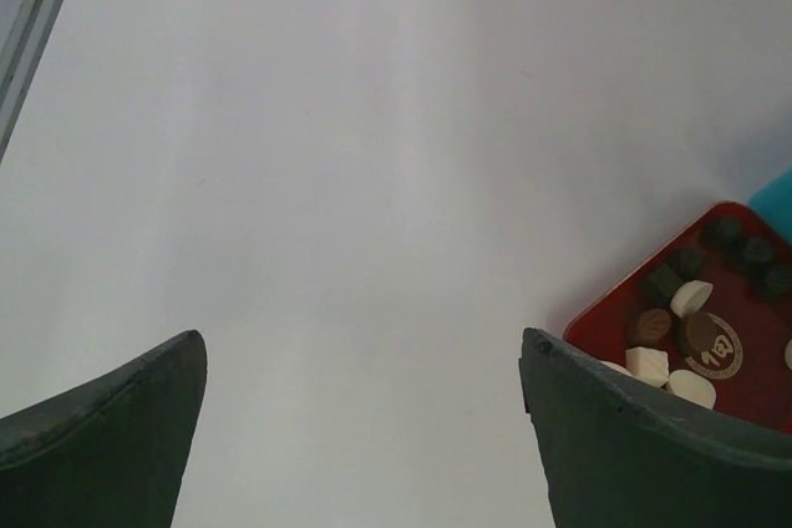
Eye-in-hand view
- How much more forward travel do the fingers need to be level with the red tray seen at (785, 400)?
[A] 0.623 metres [B] 0.344 metres [C] 0.190 metres [D] 0.105 metres
- D
- In which direction and by how much should the end effector translate sideways to align with the red tray?
[A] left by 0.325 metres [B] right by 0.325 metres
- B
